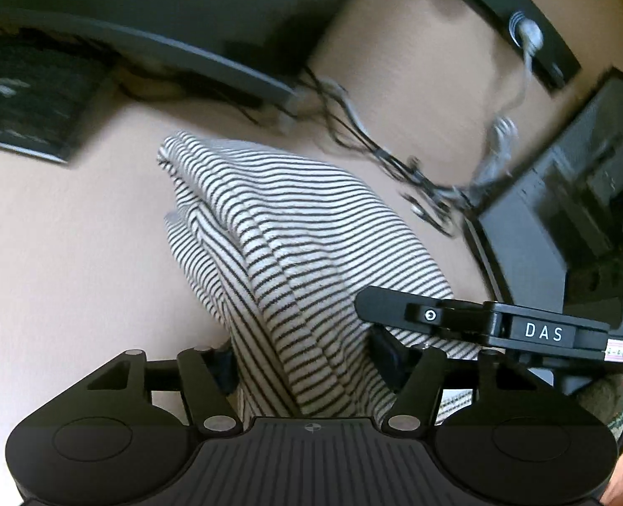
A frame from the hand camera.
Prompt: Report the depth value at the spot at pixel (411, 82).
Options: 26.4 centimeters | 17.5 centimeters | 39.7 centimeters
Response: 39.7 centimeters

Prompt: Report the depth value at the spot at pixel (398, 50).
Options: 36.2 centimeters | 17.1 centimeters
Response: 36.2 centimeters

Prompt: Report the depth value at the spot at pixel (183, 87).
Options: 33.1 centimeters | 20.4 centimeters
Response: 33.1 centimeters

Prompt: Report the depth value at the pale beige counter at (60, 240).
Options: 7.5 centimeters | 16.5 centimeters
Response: 16.5 centimeters

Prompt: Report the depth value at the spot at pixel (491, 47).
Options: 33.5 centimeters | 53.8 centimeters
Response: 33.5 centimeters

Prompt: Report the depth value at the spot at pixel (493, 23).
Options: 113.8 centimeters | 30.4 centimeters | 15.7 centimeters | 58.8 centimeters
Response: 30.4 centimeters

